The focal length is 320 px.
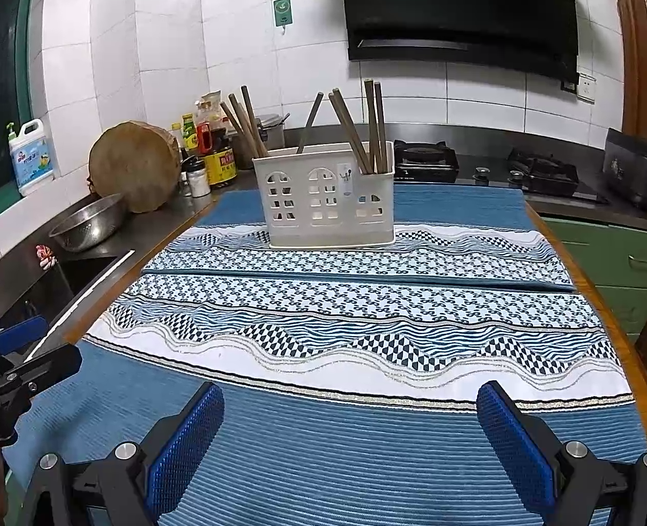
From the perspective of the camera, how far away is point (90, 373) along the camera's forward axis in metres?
0.294

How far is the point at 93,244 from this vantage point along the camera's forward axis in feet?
2.373

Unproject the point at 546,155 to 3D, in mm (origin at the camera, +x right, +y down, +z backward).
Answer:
(881, -467, -995)

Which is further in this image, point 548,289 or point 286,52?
point 286,52

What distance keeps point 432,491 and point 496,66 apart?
126.9 cm

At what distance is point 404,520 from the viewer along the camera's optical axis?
0.485ft

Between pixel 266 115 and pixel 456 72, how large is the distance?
75.1 cm

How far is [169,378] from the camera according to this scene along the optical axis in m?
0.282

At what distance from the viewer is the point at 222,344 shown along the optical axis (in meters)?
0.319

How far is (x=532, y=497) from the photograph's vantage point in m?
0.050

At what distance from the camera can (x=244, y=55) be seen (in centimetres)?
109.7

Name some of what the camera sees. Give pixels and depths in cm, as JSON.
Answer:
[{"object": "gas hob", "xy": [544, 176], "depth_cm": 79.9}]

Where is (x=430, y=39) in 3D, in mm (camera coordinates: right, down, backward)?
(363, -831, -896)

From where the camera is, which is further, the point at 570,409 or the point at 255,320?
the point at 255,320

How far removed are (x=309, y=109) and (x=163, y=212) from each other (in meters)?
0.707

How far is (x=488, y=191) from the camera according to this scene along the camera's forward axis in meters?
0.568

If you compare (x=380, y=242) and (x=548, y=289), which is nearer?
(x=548, y=289)

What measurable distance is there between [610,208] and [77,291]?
1.404m
